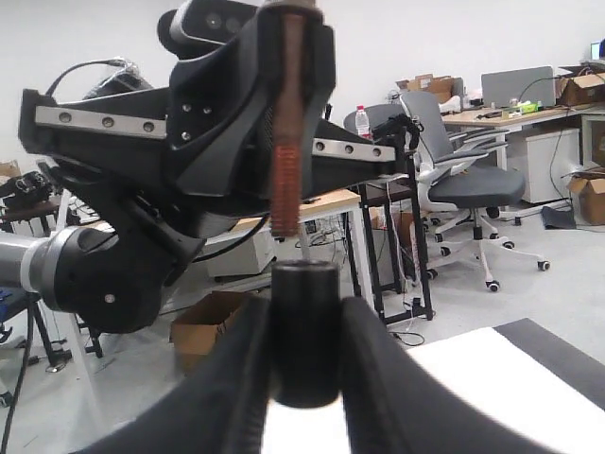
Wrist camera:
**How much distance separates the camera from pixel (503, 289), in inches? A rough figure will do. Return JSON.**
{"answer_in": 95}

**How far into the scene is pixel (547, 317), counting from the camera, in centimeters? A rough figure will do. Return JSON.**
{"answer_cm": 210}

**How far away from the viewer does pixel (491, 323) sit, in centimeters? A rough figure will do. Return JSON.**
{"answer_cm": 213}

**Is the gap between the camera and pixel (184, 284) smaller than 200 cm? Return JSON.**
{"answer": false}

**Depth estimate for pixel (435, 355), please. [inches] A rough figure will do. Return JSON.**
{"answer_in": 30}

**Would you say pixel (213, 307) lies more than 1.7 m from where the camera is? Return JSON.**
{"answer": true}

